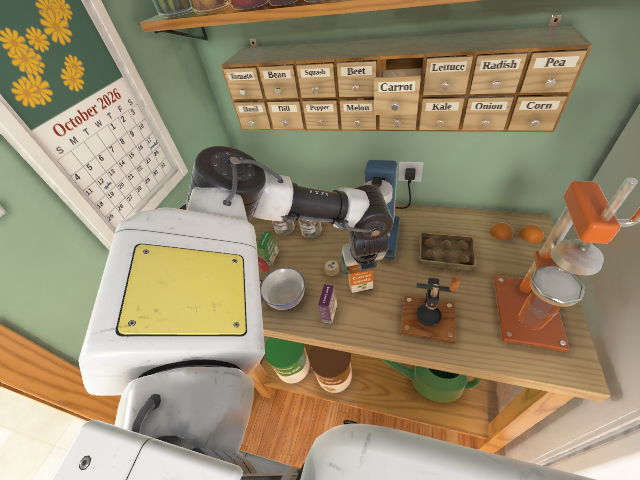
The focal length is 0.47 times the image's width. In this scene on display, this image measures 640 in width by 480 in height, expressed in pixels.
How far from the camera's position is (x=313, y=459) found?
185 millimetres

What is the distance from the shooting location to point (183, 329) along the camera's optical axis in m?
0.269

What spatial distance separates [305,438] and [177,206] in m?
1.259

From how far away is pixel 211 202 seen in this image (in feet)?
1.287

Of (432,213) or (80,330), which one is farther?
(432,213)

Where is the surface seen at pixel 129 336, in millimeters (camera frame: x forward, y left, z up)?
(249, 152, -77)

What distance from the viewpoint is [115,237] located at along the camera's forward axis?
30.7 centimetres

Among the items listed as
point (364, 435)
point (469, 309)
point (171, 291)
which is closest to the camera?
point (364, 435)

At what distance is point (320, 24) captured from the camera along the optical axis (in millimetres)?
859

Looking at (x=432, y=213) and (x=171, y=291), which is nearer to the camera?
(x=171, y=291)

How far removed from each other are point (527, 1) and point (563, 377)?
88.5cm

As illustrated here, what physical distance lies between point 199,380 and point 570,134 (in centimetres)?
112.9

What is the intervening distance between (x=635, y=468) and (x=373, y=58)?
1.131 m

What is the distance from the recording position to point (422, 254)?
1.042 meters

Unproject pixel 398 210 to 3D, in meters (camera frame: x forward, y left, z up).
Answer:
(1.212, -0.305, 0.115)

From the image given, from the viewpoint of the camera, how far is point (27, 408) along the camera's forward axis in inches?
70.85

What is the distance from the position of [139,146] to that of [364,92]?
0.599m

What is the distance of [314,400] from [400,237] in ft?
3.427

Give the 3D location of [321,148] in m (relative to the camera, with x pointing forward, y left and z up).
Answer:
(1.147, -0.006, 0.337)

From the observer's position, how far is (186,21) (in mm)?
712

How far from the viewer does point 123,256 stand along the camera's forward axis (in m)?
0.291

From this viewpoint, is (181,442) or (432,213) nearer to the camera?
(181,442)

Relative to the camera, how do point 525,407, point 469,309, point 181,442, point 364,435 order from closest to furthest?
point 364,435
point 181,442
point 469,309
point 525,407
